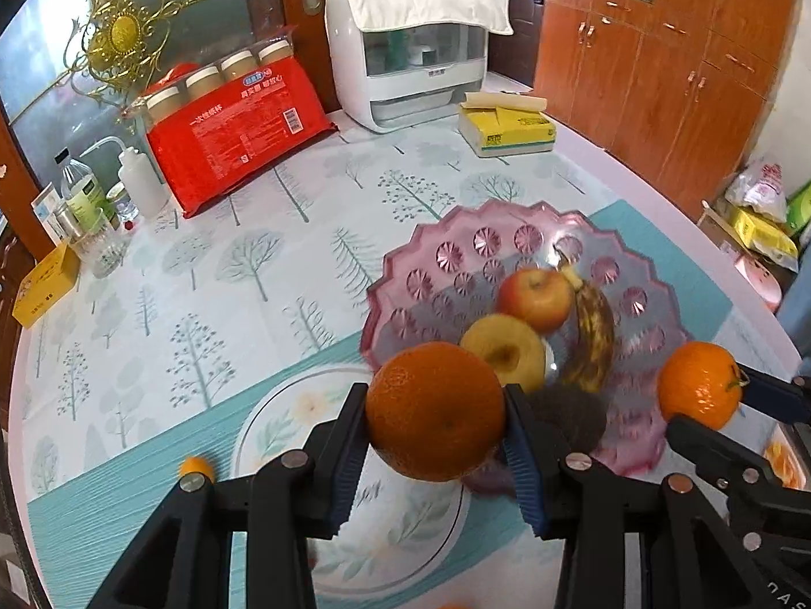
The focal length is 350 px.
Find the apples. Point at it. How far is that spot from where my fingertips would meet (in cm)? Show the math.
Where the fingertips would meet: at (430, 396), depth ≈ 13.1 cm
Apples: at (535, 298), depth ≈ 28.0 cm
Ahead = object depth - fingertip depth = 28.0 - 13.1 = 14.9 cm
Right of the fingertips ≈ 8.5 cm
Down from the fingertips ≈ -4.0 cm
Total distance = sqrt(ahead^2 + right^2 + down^2) = sqrt(14.9^2 + 8.5^2 + (-4.0)^2) = 17.6 cm
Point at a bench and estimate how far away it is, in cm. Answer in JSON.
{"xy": [203, 270], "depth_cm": 38.0}
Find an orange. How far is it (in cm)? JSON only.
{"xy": [435, 412], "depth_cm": 9.4}
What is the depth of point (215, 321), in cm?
33.8
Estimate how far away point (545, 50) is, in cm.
168.8
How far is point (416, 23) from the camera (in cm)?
38.6
